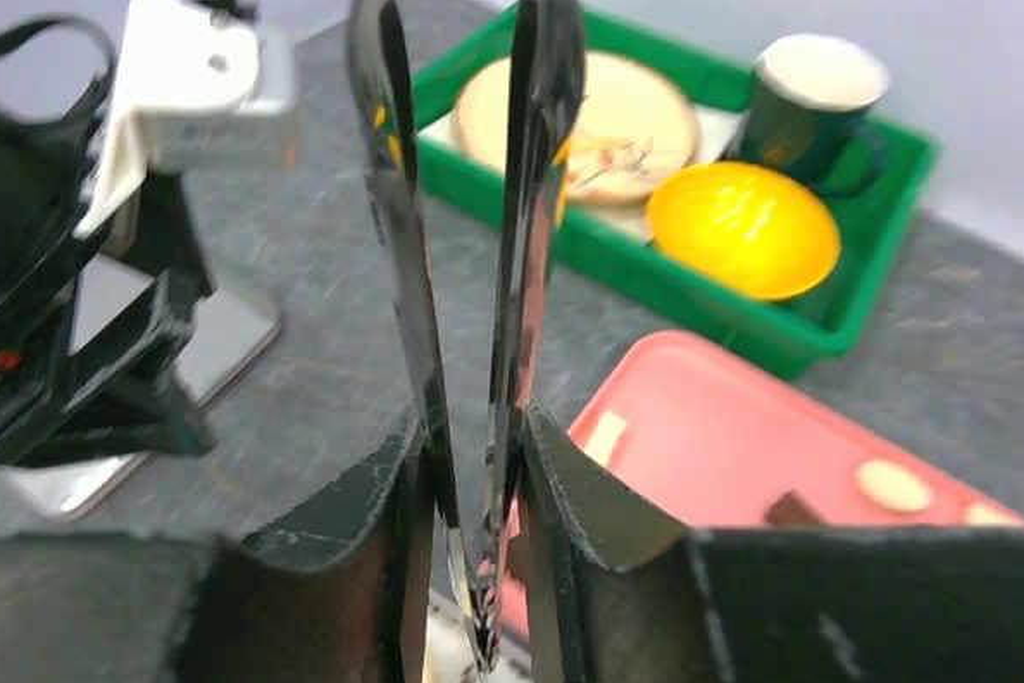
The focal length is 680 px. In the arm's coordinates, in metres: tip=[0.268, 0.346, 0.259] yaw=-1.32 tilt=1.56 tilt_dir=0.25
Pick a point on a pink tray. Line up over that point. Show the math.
Pink tray: pixel (719, 437)
Going straight down, the gripper lands at: (468, 655)
Error right in the image: about 0.154 m
Error up in the image: about 0.126 m
Image right, in the arm's axes = (cos(yaw), sin(yaw)) = (cos(-1.32), sin(-1.32)) = (0.248, -0.969)
Image up, in the arm's axes = (-sin(yaw), cos(yaw)) = (0.969, 0.248)
Move = error right * image right + error up * image up = 0.154 * (0.248, -0.969) + 0.126 * (0.969, 0.248) = (0.160, -0.118) m
Target = tip + move = (0.268, 0.346) + (0.160, -0.118) = (0.428, 0.228) m
Distance to move = sqrt(0.160^2 + (-0.118)^2) = 0.199 m
Lined up before moving (within 0.02 m)? 0.199 >= 0.02, so no
